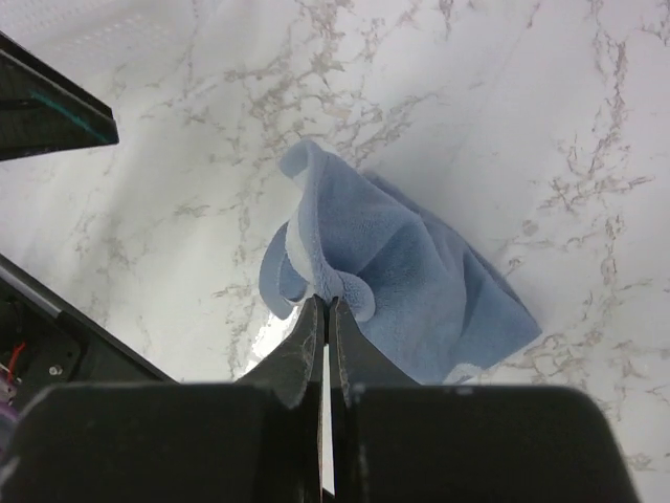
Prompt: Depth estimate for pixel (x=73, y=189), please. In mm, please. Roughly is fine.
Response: That's 437 mm.

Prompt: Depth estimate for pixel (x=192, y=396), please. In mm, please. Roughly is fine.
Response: That's 34 mm.

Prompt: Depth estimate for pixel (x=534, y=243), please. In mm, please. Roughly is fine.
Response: That's 330 mm.

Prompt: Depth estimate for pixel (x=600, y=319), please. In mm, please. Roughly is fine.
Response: That's 316 mm.

